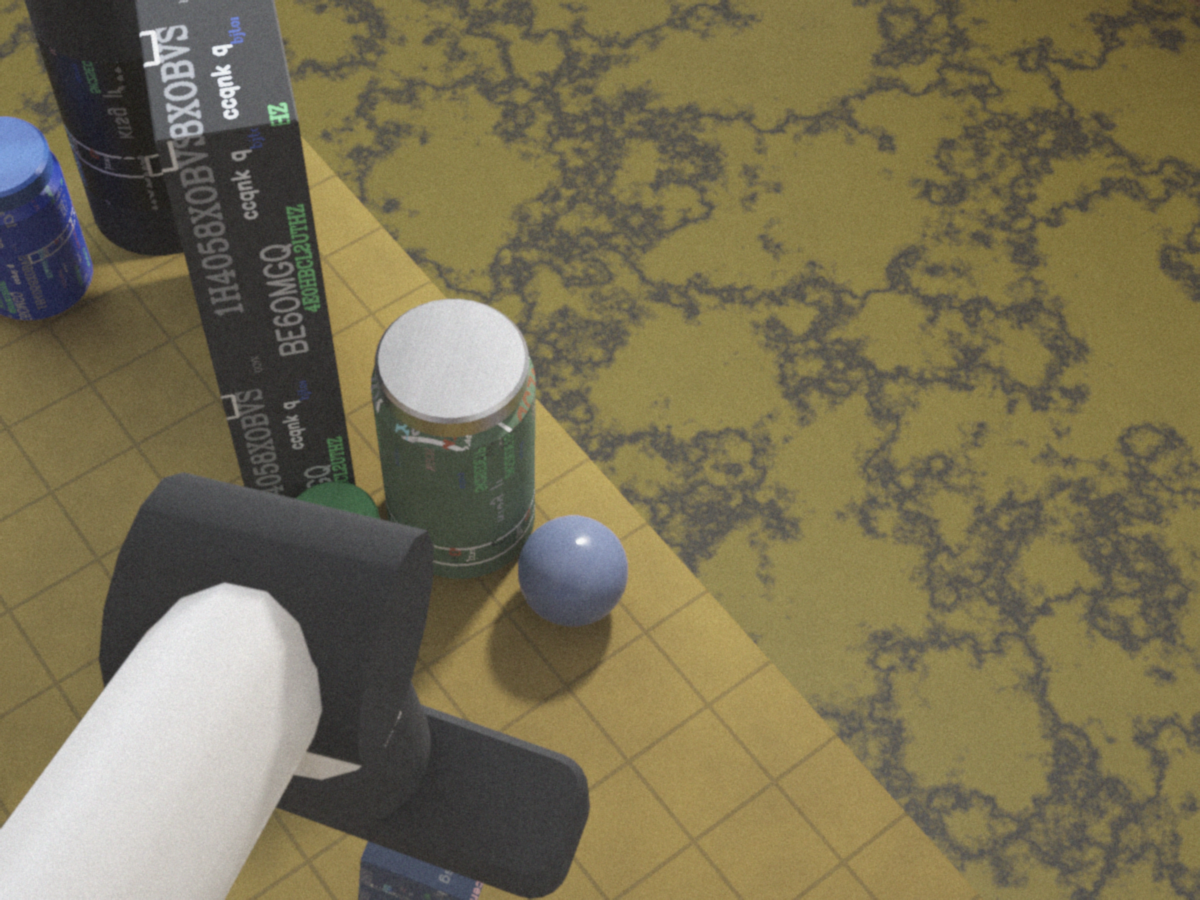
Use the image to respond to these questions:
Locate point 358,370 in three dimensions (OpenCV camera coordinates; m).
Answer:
(-0.136, -0.045, 0.988)

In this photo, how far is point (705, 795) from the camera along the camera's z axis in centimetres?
85.6

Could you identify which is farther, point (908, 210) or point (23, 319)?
point (908, 210)

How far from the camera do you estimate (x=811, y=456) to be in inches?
71.48

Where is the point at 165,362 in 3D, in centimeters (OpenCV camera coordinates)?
(-24.5, -4.9, 98.7)

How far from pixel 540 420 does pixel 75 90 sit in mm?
303

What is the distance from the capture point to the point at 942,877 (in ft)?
2.747

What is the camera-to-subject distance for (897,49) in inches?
84.51

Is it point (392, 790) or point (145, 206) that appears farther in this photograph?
point (145, 206)

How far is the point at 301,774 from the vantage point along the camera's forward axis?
458 millimetres

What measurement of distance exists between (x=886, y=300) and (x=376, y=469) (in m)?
1.087

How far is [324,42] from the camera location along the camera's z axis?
2121 millimetres

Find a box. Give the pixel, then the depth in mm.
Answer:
(248,233), 723 mm

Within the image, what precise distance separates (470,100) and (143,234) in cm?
110.8

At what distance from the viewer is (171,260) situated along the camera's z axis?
3.370 ft

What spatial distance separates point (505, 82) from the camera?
82.44 inches

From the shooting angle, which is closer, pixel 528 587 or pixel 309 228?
pixel 309 228

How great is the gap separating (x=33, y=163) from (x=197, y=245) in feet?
0.819
